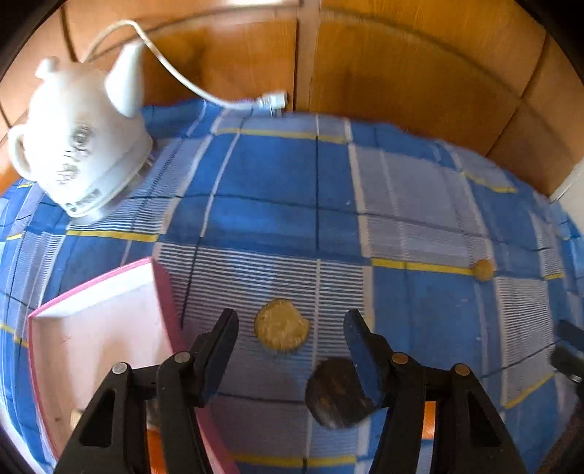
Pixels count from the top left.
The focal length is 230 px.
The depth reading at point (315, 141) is 237 millimeters.
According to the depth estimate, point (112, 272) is 126 millimeters from the camera.
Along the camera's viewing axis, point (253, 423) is 116 millimeters out.
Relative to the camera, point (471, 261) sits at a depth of 181 millimeters.
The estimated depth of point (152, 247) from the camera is 166 millimeters.
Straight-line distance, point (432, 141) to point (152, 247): 398 millimeters.
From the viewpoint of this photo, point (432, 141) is 269 millimeters away.
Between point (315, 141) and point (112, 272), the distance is 243 millimeters.
